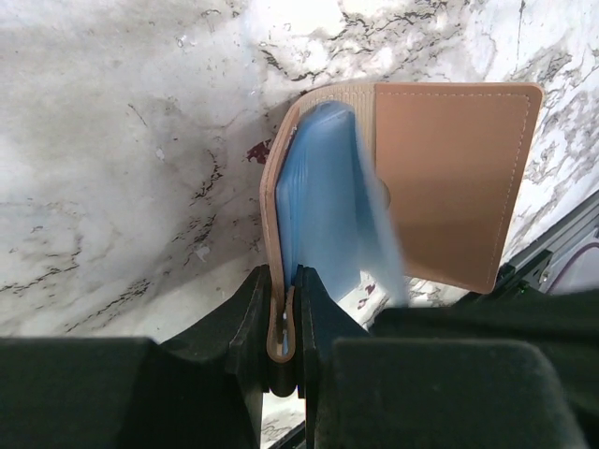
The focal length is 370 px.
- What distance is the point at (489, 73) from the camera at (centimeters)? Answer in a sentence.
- The point at (489, 73) sits about 22.7 centimeters away.
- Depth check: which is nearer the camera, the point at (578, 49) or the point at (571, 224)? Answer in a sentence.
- The point at (578, 49) is nearer the lens.
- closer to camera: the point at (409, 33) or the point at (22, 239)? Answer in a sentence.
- The point at (22, 239) is closer to the camera.
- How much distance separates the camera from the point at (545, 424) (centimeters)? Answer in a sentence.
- The point at (545, 424) sits about 2.9 centimeters away.
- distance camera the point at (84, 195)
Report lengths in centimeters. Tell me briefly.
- Somewhere near 11.4 centimeters.
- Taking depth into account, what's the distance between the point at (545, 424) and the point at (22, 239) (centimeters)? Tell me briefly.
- Around 13.1 centimeters.
